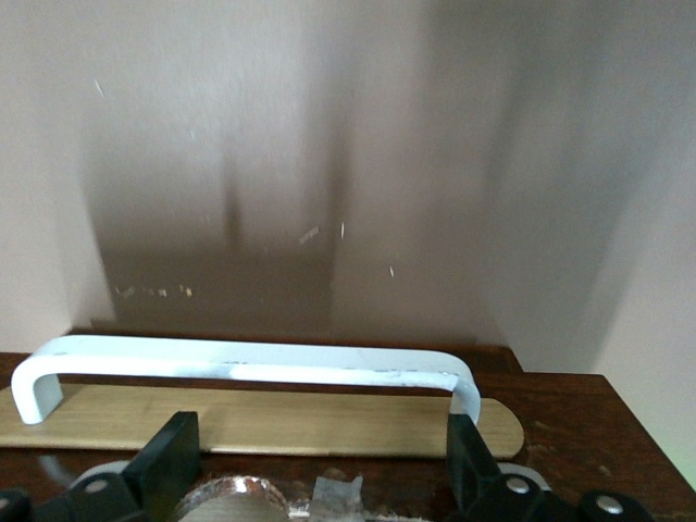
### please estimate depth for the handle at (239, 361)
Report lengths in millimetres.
I'd say 170 mm.

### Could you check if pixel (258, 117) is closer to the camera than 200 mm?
no

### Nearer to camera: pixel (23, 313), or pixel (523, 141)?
Looks like pixel (523, 141).

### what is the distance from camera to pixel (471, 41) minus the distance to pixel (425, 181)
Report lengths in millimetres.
I'd say -38 mm.

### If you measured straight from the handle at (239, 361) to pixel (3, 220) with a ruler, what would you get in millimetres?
approx 225 mm

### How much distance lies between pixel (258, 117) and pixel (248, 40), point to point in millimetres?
It comes to 41 mm.

